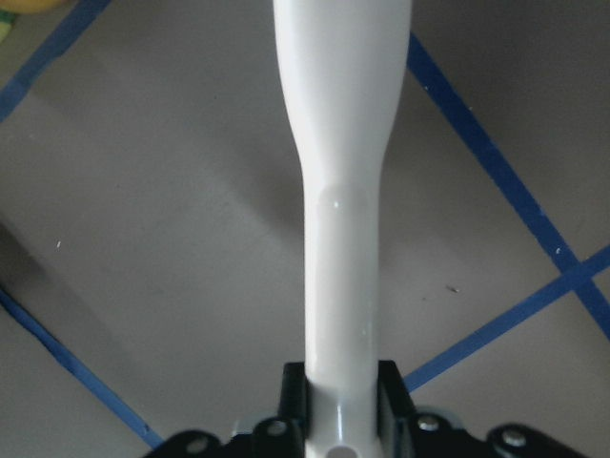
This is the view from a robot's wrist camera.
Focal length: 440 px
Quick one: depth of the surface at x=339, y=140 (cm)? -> roughly 12.9 cm
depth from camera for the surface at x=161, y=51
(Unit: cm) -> roughly 19.2 cm
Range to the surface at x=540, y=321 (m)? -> roughly 0.219 m
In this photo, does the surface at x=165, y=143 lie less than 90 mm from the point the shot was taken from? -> no
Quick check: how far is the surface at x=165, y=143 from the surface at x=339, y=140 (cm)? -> roughly 10.8 cm
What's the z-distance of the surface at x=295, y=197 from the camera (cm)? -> roughly 20.9 cm
